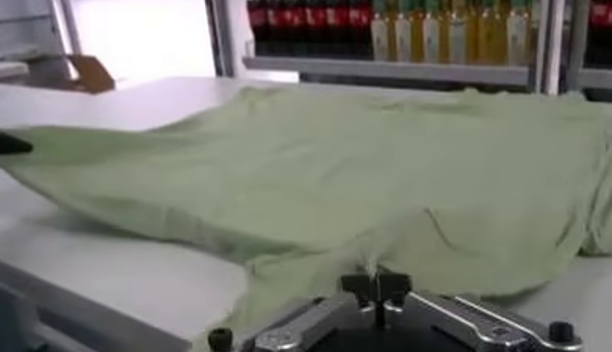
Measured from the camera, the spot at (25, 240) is 47cm away.
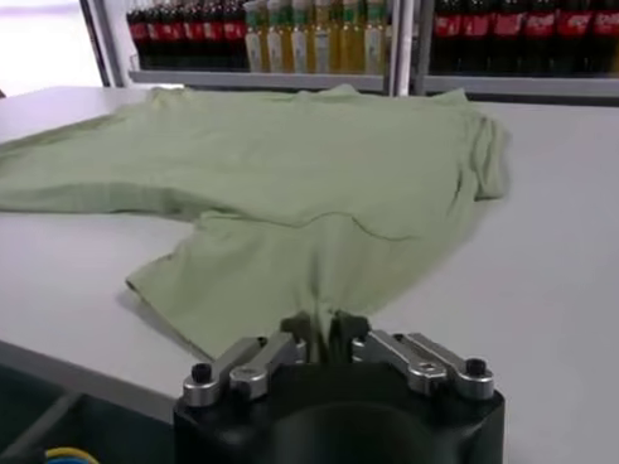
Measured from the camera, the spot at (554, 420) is 19cm away.
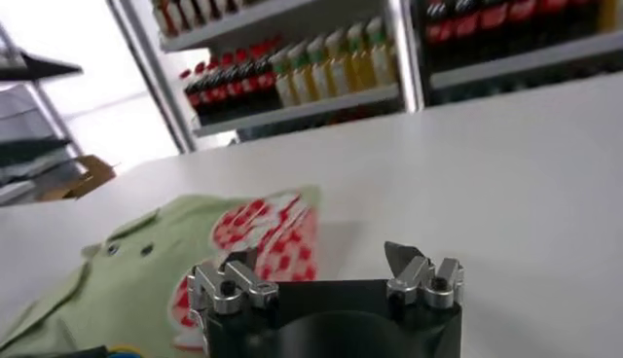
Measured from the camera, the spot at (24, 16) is 223cm away.
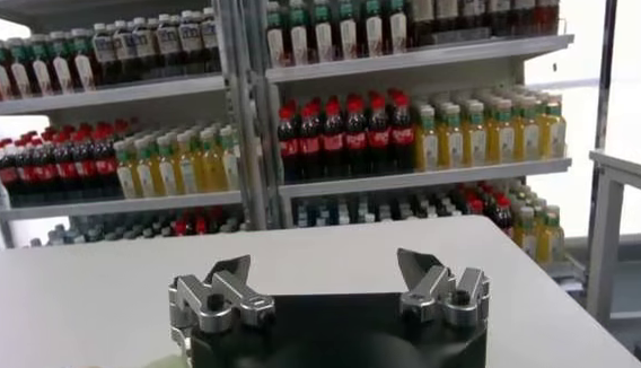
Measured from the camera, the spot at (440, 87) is 140cm away.
